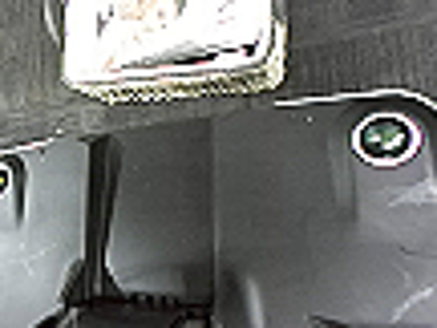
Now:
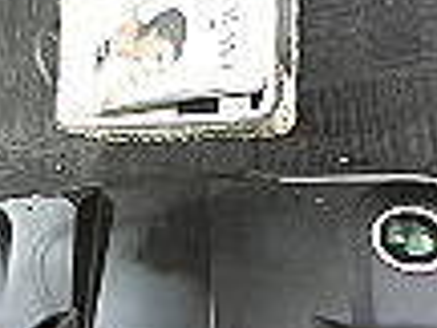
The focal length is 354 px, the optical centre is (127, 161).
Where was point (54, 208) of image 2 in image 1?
[67, 148]
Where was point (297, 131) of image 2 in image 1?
[284, 87]
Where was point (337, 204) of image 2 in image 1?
[324, 121]
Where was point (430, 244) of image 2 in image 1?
[400, 139]
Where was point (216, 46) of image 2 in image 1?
[216, 2]
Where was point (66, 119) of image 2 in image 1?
[74, 76]
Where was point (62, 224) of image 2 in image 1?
[75, 163]
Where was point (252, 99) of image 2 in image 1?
[247, 50]
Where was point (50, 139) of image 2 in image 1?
[50, 106]
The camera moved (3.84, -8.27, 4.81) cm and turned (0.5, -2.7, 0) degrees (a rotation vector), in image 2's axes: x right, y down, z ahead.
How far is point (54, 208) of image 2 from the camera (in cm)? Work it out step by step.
In image 1: (67, 148)
Lens distortion: small
Without the rotation = (67, 148) rotated by (-0.5, 2.7, 0) degrees = (84, 151)
Disparity in y = 151 - 208 = -57 px
Pixels from centre = 151 - 161 = -10 px
Depth = (focal length · move down - pixels from centre · move ahead) / disparity = (354 · (-8.27) - (-10) · 4.81) / (-57) = (-2927.58 - (-48.1)) / (-57) = -2879.48 / (-57) = 50.5 cm
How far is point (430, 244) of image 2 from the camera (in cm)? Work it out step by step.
In image 1: (400, 139)
Lens distortion: small
Without the rotation = (400, 139) rotated by (-0.5, 2.7, 0) degrees = (427, 141)
Disparity in y = 141 - 244 = -103 px
Pixels from centre = 141 - 161 = -20 px
Depth = (focal length · move down - pixels from centre · move ahead) / disparity = (354 · (-8.27) - (-20) · 4.81) / (-103) = (-2927.58 - (-96.2)) / (-103) = -2831.38 / (-103) = 27.5 cm
